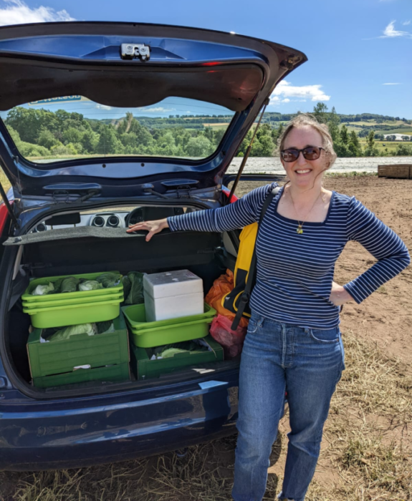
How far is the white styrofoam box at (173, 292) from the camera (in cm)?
225.6
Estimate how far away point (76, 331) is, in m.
2.129
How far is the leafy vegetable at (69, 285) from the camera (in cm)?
223.2
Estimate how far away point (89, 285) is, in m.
2.217
